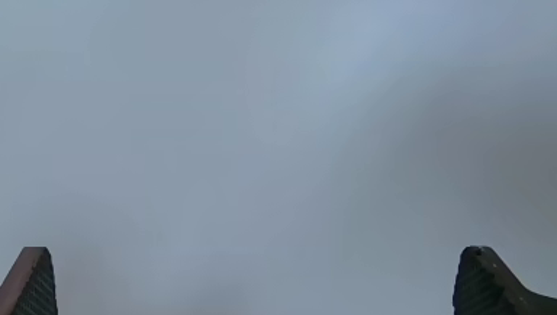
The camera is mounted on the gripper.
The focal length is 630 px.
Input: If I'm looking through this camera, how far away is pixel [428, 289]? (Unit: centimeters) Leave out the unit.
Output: 43.4
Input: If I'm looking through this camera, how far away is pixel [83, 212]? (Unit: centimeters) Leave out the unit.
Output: 38.1
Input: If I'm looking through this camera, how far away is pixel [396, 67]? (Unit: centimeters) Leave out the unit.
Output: 47.2
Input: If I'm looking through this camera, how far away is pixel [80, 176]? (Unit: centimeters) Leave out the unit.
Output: 38.7
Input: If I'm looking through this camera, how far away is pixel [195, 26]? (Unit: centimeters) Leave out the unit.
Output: 43.7
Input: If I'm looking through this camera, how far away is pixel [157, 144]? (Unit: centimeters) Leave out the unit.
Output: 40.7
